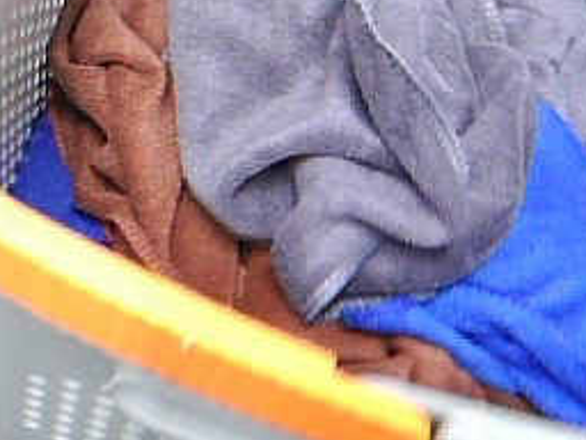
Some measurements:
**Question:** Is a brown cloth in the frame? Return JSON.
**Answer:** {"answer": true}

**Question:** If I drew a straight line from the towel at pixel column 358, row 97 to the spot at column 367, row 411, how long would it be? I need it in mm. Roughly is fine. Return JSON.
**Answer:** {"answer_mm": 171}

**Question:** Point to an orange rim strip, then give the depth in mm. Return JSON.
**Answer:** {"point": [85, 283], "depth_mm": 238}

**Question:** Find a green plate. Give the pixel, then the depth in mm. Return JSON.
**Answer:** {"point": null, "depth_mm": null}

**Question:** Quick sanity check: the spot at column 223, row 115 more than 200 mm out from the camera? Return JSON.
**Answer:** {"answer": true}

